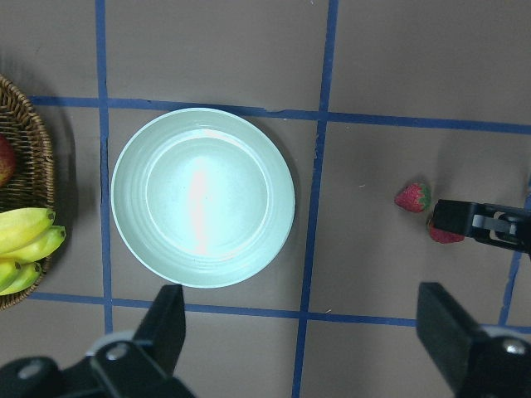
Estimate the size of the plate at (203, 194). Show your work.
Actual size ≈ 19.8 cm
Edge pixels: (111, 197), (294, 197)
Size in pixels = 294 − 111 = 183 px
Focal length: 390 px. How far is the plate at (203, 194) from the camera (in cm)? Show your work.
Depth = focal length × actual size / size in pixels = 390 × 19.8 / 183 = 42.2 cm
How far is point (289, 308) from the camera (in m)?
0.470
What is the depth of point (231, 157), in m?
0.424
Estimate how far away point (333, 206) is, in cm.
44.1
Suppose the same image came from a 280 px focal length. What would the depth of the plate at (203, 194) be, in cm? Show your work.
Depth = focal length × actual size / size in pixels = 280 × 19.8 / 183 = 30.3 cm
